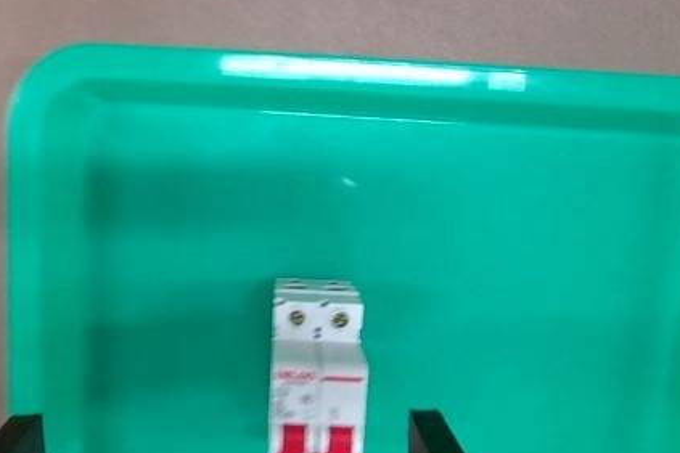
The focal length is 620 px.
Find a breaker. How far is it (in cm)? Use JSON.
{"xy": [319, 375], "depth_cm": 23.5}
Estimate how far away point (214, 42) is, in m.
0.278
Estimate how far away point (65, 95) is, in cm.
26.1
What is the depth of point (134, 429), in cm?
30.6
